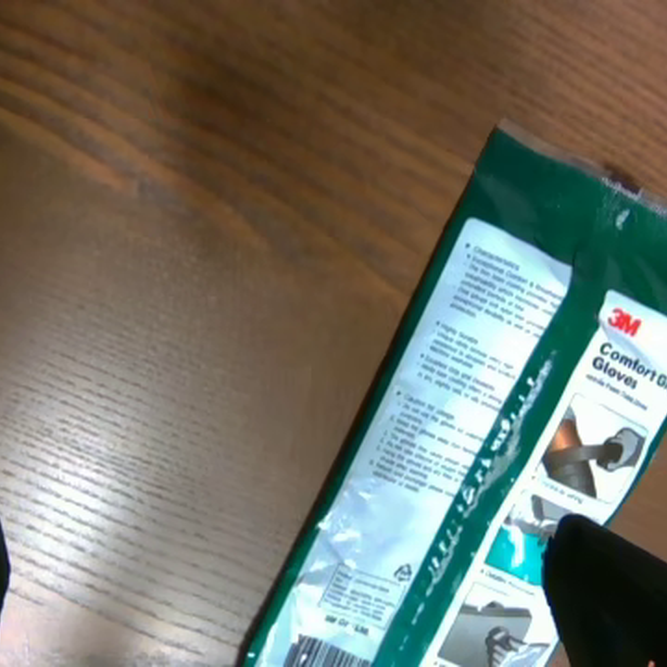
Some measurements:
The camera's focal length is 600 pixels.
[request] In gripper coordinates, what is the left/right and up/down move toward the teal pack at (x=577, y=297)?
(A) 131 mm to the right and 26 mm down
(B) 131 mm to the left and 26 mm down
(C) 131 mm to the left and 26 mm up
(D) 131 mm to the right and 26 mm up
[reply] A
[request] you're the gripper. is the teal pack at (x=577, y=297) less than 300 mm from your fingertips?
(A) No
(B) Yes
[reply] B
